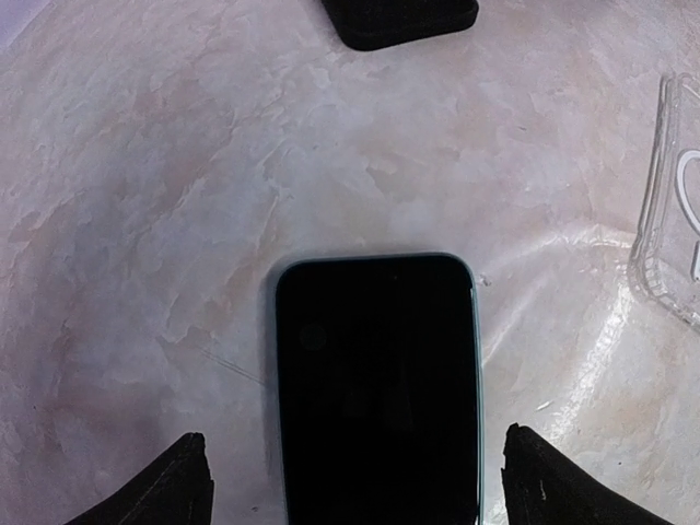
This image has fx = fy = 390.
The depth offset of the spot at pixel (x=281, y=130) relative to the spot at pixel (x=400, y=368) is 3 cm.
The depth offset of the spot at pixel (x=36, y=234) relative to the spot at pixel (x=161, y=506) is 9 cm.
The depth offset of the spot at pixel (x=316, y=44) relative to the spot at pixel (x=563, y=188) is 2 cm.
The picture puts the spot at pixel (x=88, y=267) at a depth of 15 cm.
The estimated distance from the spot at pixel (x=88, y=267) to the spot at pixel (x=281, y=130) is 11 cm.
The direct distance between the spot at pixel (x=36, y=234) and the spot at pixel (x=161, y=506) works out to 17 cm.
